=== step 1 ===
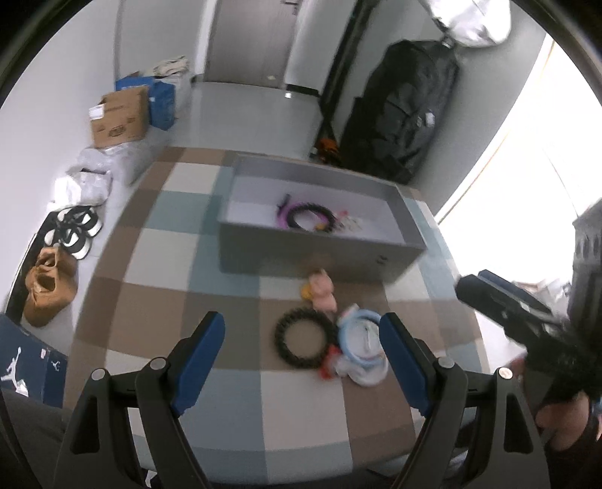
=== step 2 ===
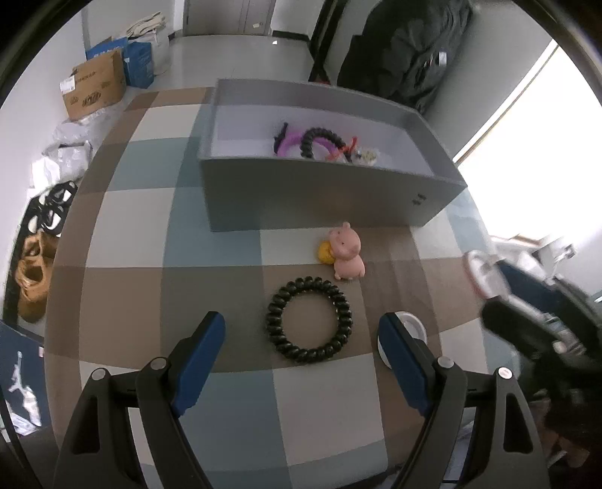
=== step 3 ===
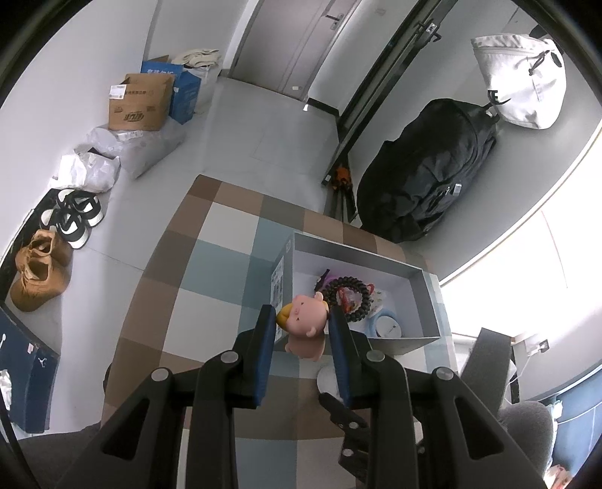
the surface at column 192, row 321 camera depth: 19 cm
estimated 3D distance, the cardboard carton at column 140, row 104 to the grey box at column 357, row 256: 98 cm
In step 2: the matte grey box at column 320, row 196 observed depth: 13 cm
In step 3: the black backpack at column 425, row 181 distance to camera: 44 cm
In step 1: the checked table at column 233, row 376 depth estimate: 15 cm
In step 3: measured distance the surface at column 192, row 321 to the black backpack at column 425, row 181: 51 cm
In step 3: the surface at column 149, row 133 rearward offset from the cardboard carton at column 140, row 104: 10 cm
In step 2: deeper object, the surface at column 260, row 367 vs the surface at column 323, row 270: The surface at column 323, row 270
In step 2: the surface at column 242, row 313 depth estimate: 13 cm
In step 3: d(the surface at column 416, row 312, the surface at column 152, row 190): 90 cm
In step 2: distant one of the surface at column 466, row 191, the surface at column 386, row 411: The surface at column 466, row 191
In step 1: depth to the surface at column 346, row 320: 18 cm
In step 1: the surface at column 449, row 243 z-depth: 53 cm
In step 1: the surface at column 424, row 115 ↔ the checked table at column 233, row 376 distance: 55 cm
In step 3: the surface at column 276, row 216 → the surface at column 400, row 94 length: 106 cm
